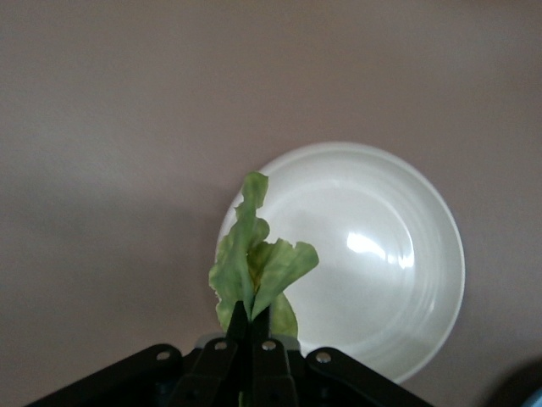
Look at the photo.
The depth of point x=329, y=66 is 0.29 meters.
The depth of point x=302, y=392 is 0.11 meters.
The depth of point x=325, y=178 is 0.28 meters.
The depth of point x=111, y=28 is 0.30 meters.
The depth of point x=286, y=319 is 0.15 meters.
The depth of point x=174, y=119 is 0.29 meters.
